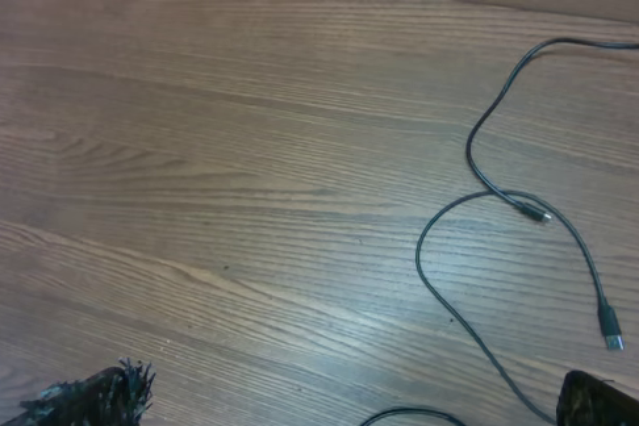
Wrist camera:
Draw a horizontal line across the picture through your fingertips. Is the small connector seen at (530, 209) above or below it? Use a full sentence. In the picture, the small connector seen at (530, 209) is above the fingertips.
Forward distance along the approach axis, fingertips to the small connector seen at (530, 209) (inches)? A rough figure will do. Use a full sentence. The approach-axis offset between the TCP and the small connector seen at (530, 209) is 13 inches.
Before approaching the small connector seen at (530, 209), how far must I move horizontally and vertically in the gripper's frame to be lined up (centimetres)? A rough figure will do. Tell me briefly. You'd move 18 centimetres right and 9 centimetres down.
